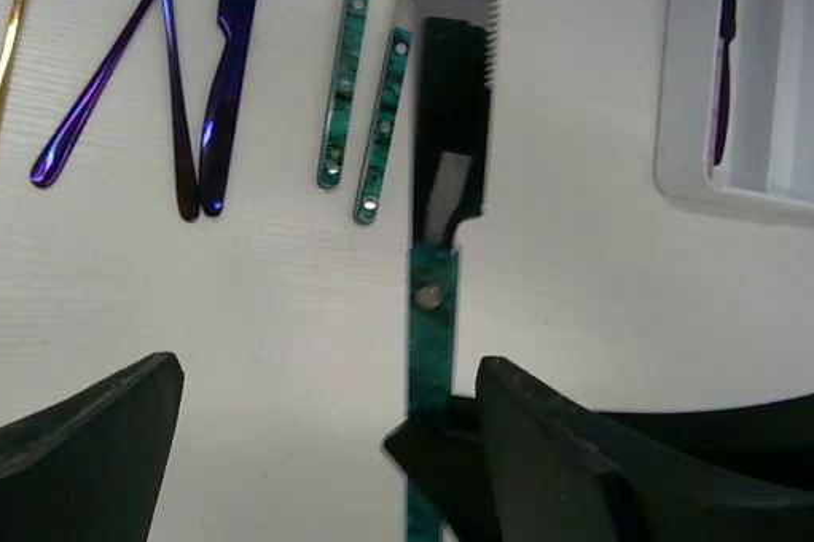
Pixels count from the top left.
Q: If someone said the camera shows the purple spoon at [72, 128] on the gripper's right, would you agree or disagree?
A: Disagree
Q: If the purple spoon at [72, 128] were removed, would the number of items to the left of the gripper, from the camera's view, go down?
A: Yes
